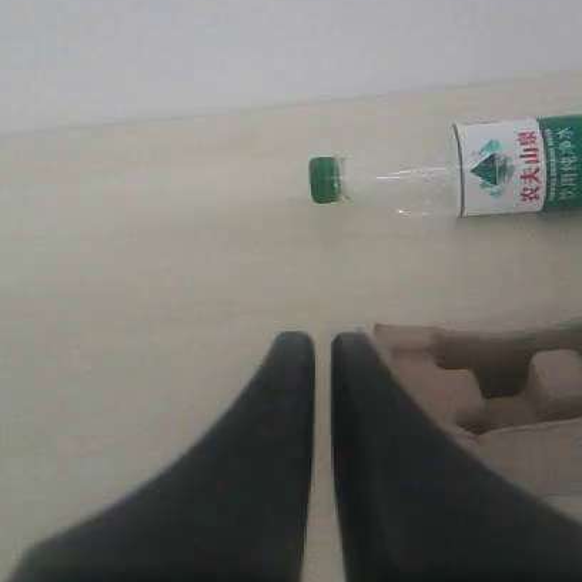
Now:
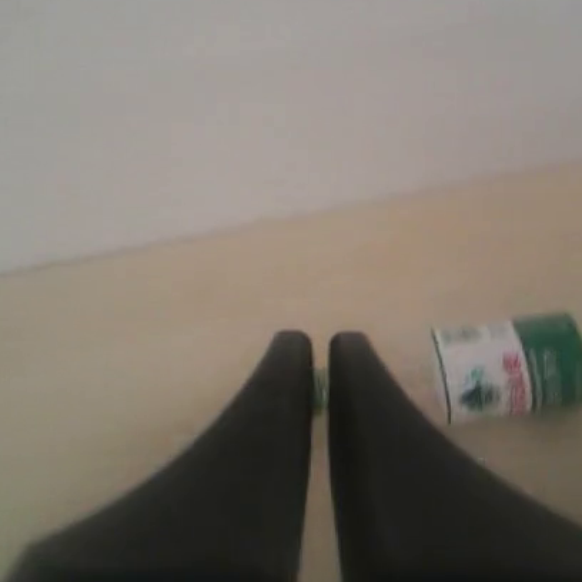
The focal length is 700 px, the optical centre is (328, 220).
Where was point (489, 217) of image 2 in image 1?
[520, 95]
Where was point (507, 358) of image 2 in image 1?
[523, 133]
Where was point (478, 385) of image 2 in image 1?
[493, 157]
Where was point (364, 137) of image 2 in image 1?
[404, 3]
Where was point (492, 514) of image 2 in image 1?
on the gripper
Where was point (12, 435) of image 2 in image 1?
[35, 214]
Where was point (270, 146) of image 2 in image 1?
[315, 0]
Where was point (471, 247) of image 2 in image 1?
[499, 111]
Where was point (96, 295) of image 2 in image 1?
[134, 136]
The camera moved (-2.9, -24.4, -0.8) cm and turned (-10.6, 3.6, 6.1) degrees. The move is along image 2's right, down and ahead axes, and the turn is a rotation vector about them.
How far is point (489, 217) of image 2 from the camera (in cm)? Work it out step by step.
Match in image 1: (520, 95)
Lens distortion: small
With the camera's turn undone = (520, 95) rotated by (10.6, -3.6, -6.1) degrees = (461, -60)
Disparity in y = -60 - 217 = -277 px
Pixels from centre = -60 - 220 = -280 px
Depth = (focal length * move down - pixels from centre * move ahead) / disparity = (700 * (-24.4) - (-280) * (-0.8)) / (-277) = (-17080 - 224) / (-277) = -17304 / (-277) = 62.5 cm
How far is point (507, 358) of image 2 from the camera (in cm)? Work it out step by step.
Match in image 1: (523, 133)
Lens distortion: small
With the camera's turn undone = (523, 133) rotated by (10.6, -3.6, -6.1) degrees = (466, -19)
Disparity in y = -19 - 358 = -377 px
Pixels from centre = -19 - 220 = -239 px
Depth = (focal length * move down - pixels from centre * move ahead) / disparity = (700 * (-24.4) - (-239) * (-0.8)) / (-377) = (-17080 - 191.2) / (-377) = -17271.2 / (-377) = 45.8 cm
